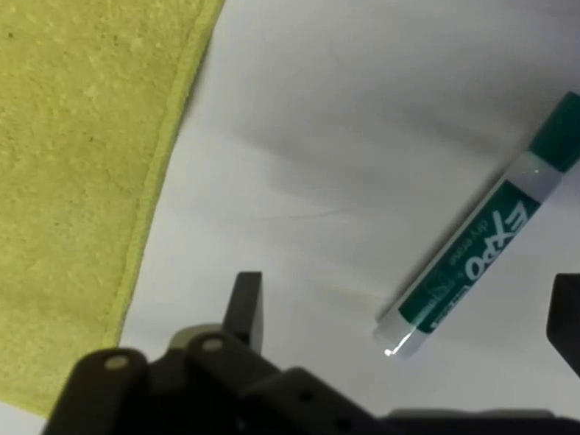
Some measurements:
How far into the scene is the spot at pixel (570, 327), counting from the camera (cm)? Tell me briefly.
Roughly 14.6cm.
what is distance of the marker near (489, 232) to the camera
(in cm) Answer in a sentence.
It's roughly 19.5cm from the lens.
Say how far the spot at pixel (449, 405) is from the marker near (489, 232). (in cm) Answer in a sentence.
They're about 9.2cm apart.
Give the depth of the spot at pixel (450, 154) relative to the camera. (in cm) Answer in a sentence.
I'd estimate 19.8cm.
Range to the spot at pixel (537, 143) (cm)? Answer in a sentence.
It's 18.7cm away.
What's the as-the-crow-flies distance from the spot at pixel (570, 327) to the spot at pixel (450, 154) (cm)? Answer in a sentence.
The distance is about 7.6cm.
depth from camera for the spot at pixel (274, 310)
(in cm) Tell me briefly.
About 22.7cm from the camera.
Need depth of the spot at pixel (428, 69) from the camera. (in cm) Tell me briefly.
Looks like 18.7cm.
